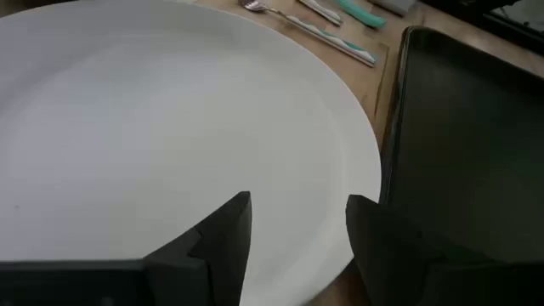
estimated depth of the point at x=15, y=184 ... 168 millimeters
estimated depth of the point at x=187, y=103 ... 236 millimeters
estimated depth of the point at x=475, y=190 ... 247 millimeters
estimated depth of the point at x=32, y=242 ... 151 millimeters
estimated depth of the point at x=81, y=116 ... 207 millimeters
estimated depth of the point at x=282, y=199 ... 197 millimeters
